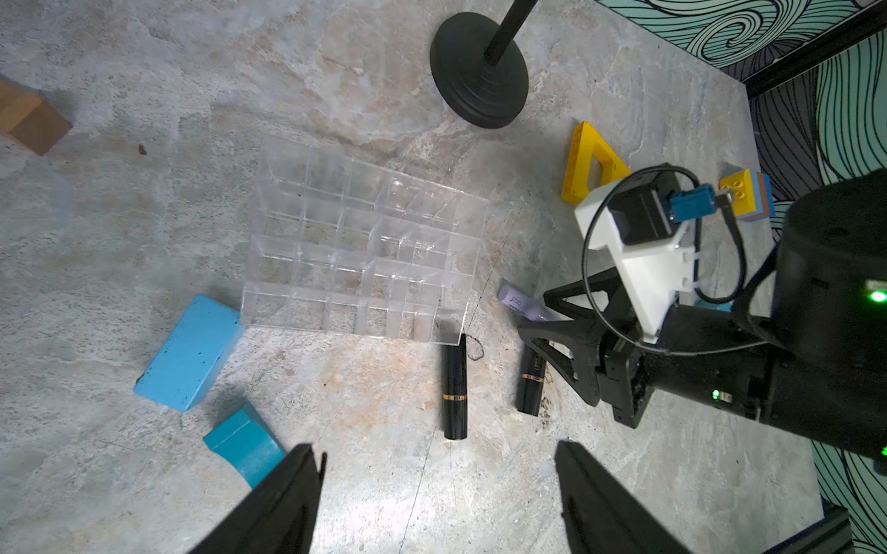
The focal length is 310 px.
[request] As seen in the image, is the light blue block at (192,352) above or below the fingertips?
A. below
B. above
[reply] B. above
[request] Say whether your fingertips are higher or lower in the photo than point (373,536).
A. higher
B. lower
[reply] A. higher
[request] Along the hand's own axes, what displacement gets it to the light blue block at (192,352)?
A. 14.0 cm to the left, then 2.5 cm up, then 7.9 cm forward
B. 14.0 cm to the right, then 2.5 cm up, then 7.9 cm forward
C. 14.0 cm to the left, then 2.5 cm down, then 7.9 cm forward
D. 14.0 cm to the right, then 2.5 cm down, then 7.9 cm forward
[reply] C. 14.0 cm to the left, then 2.5 cm down, then 7.9 cm forward
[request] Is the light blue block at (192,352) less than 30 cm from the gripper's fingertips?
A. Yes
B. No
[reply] A. Yes
